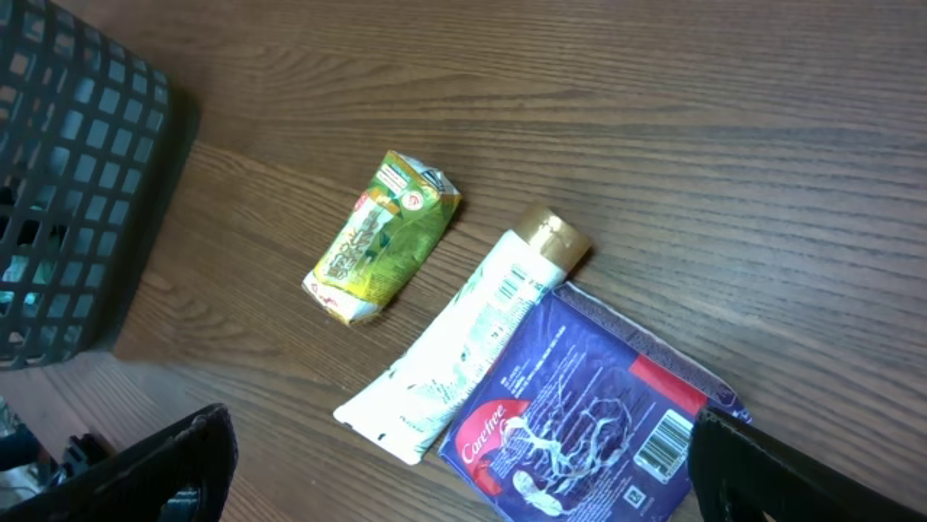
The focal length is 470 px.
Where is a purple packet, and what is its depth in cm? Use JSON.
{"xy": [565, 444], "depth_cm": 25.0}
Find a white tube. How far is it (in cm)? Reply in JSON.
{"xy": [400, 412], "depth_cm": 31.7}
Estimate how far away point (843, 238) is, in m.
0.26
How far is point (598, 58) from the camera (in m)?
0.34
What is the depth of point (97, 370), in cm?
56.7
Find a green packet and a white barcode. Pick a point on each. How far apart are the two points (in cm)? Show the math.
Green packet: pixel (387, 238), depth ≈ 35.4 cm
White barcode: pixel (661, 454), depth ≈ 23.2 cm
Offset across the image ≈ 19.1 cm
Depth offset = 35.4 − 23.2 = 12.2 cm
Distance = √(offset across the image² + depth offset²) = √(19.1² + 12.2²) = 22.7 cm
